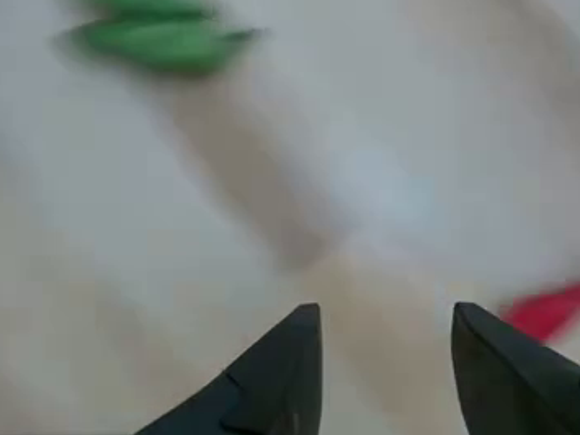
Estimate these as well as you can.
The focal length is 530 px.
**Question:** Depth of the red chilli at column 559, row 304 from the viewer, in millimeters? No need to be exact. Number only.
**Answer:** 170

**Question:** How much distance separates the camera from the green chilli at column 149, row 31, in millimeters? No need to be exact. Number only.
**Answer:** 184

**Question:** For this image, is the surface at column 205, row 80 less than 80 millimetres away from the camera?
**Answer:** no

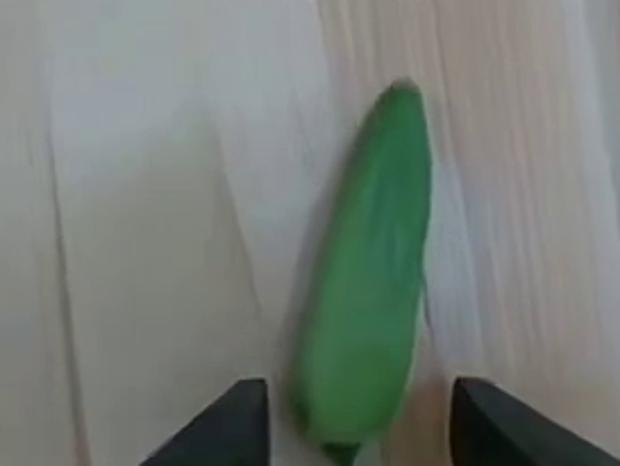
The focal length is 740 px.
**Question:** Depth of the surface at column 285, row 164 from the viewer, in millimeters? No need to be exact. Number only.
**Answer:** 117

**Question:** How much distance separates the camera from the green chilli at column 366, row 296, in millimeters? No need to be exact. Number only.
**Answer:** 106

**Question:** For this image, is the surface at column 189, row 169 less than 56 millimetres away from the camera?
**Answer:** no

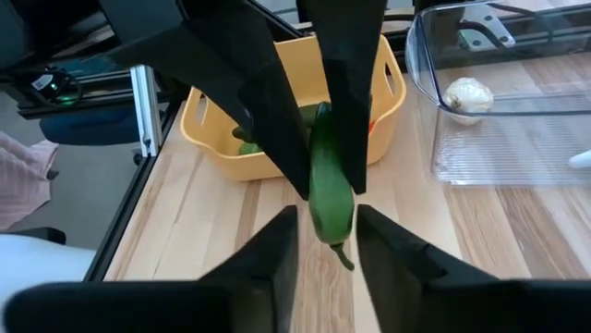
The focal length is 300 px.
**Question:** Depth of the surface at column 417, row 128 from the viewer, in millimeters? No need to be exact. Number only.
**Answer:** 328

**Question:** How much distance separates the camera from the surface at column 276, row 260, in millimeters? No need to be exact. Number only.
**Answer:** 66

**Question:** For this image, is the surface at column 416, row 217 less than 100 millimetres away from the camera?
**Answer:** no

